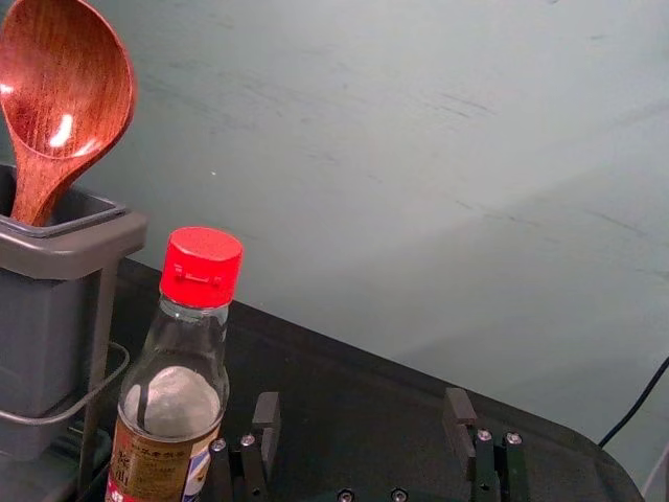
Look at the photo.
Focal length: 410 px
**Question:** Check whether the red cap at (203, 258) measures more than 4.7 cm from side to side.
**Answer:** no

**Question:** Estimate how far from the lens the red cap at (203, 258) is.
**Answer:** 15.4 cm

